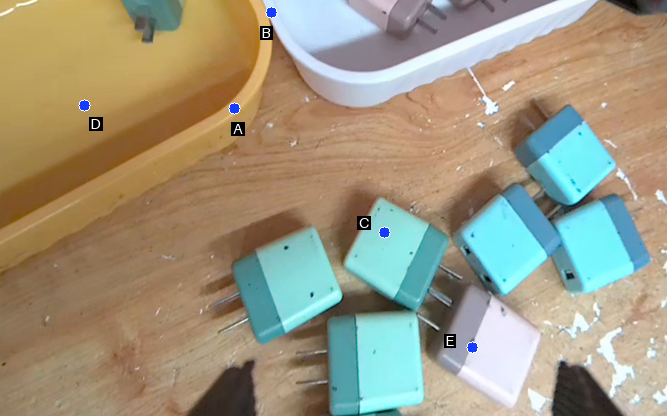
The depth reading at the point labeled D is 30.7 centimeters.
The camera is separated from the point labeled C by 27.3 centimeters.
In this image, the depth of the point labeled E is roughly 26.1 centimeters.
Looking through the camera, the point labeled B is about 25.3 centimeters away.
